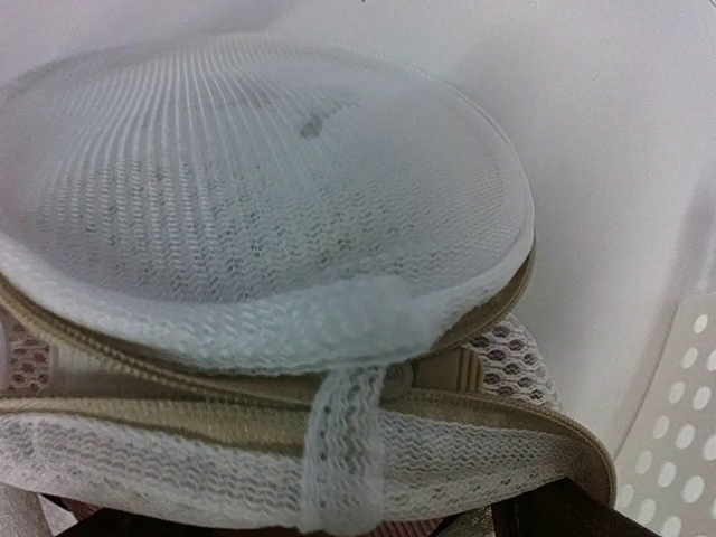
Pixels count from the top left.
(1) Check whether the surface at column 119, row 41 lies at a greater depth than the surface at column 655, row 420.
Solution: Yes
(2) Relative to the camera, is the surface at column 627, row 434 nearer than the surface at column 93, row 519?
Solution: No
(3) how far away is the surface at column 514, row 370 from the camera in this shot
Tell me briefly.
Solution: Depth: 76 millimetres.
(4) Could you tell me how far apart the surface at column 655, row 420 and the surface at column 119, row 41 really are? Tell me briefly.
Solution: 329 millimetres or so.
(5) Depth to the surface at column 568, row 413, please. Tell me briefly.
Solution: Looks like 131 millimetres.
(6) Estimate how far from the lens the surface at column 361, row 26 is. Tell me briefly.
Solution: Close to 158 millimetres.
